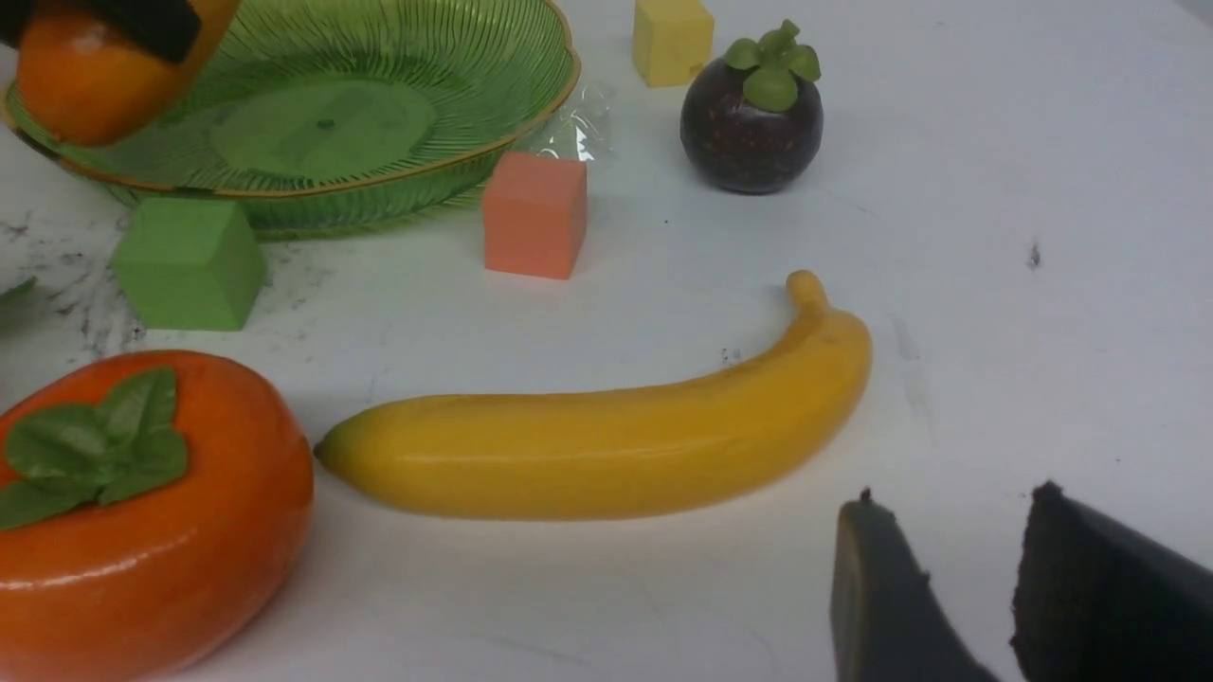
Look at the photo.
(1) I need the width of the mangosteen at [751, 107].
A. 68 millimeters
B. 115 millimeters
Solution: A.
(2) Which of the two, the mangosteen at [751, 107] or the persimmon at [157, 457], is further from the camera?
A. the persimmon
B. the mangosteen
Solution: B.
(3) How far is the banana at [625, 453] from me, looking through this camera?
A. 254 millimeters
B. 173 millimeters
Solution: A.
